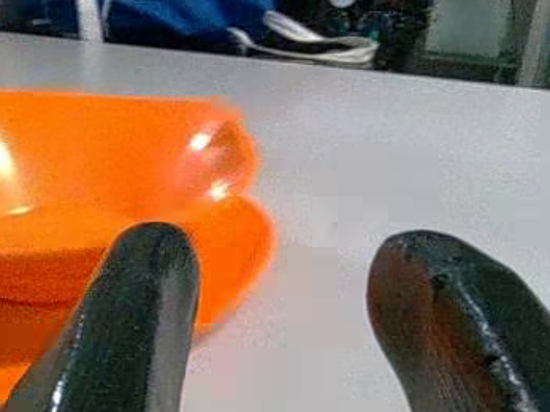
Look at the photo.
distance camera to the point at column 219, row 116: 333mm
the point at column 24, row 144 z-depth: 333mm
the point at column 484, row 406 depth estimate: 69mm
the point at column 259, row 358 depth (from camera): 253mm
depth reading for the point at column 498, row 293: 77mm
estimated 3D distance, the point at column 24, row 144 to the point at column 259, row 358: 175mm
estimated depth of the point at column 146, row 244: 87mm
